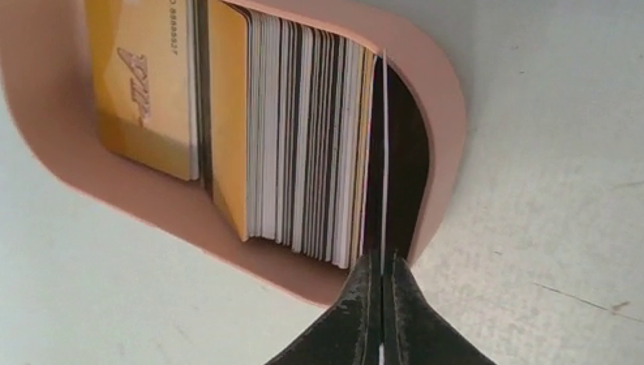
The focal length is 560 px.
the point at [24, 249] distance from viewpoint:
38.3 cm.
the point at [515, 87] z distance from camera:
18.2 cm.
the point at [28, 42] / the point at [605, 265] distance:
25.3 cm.
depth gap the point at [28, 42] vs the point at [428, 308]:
15.6 cm.
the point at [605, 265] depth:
18.7 cm.
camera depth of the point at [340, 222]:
19.6 cm.
